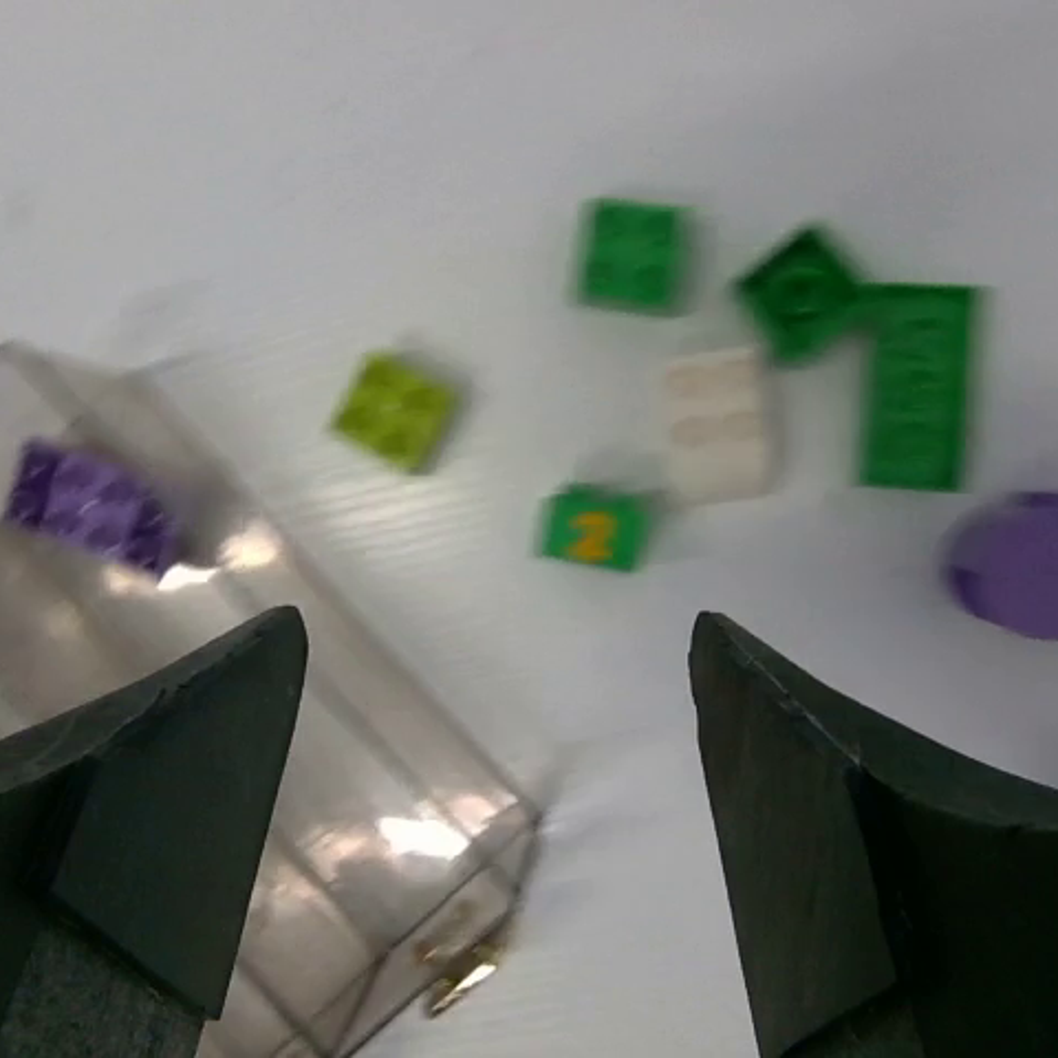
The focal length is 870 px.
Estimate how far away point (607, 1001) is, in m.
0.300
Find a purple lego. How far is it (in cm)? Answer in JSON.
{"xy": [78, 497], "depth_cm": 29.6}
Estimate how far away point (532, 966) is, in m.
0.303
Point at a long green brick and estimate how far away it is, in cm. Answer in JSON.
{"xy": [926, 325], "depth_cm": 27.0}
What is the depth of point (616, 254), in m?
0.275
